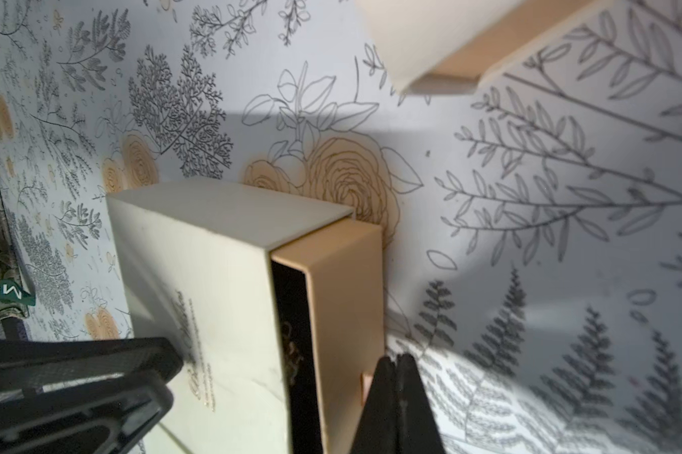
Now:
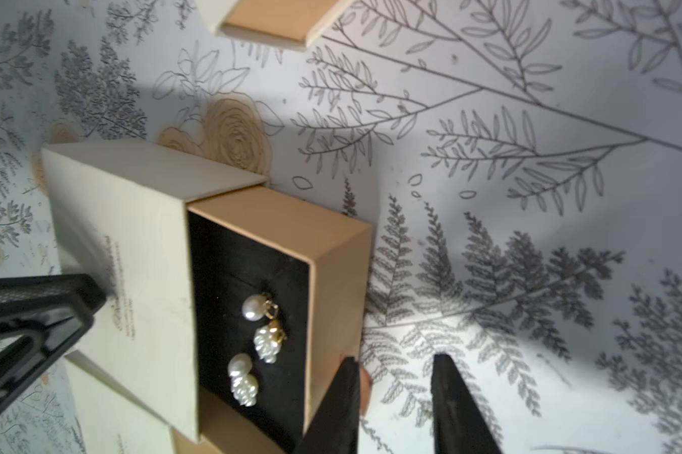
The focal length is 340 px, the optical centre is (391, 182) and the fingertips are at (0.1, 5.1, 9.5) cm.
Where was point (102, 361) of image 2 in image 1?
[180, 432]
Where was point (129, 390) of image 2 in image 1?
out of view
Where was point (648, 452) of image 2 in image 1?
out of view
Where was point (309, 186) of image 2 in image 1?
[451, 267]
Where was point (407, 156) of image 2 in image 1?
[633, 261]
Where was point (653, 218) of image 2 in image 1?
out of view
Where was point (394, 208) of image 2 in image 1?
[593, 325]
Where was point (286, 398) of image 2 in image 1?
out of view
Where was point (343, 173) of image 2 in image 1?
[511, 262]
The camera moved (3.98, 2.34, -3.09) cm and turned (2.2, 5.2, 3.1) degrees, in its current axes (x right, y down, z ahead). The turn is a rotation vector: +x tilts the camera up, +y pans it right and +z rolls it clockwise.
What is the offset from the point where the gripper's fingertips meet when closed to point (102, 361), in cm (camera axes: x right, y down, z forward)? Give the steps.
Same point in image 1: (180, 432)
Lens distortion: small
Without the rotation = (180, 432) rotated by (-2.2, -5.2, -3.1) degrees = (143, 483)
Shift in y = 483 - 361 = 122 px
Pixels from centre = 483 - 182 = 301 px
Depth = (focal length * move down - pixels from centre * move ahead) / shift = (340 * 2.34 - 301 * (-3.09)) / 122 = (795.6 - (-930.09)) / 122 = 1725.69 / 122 = 14.1 cm
Right of the camera ~ -12.0 cm
Down from the camera ~ 7.0 cm
Offset = (right, down, depth) - fingertips = (-12.0, 7.0, 14.1) - (0.1, 5.1, 9.5) = (-12.1, 1.9, 4.6) cm
Between the fingers? no
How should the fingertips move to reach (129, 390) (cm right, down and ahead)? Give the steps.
Same point in image 1: out of view, so can't triangulate
Depth ~ 14.9 cm
Right of the camera ~ -11.6 cm
Down from the camera ~ 8.6 cm
Offset = (right, down, depth) - fingertips = (-11.6, 8.6, 14.9) - (0.1, 5.1, 9.5) = (-11.7, 3.5, 5.4) cm
Between the fingers? no
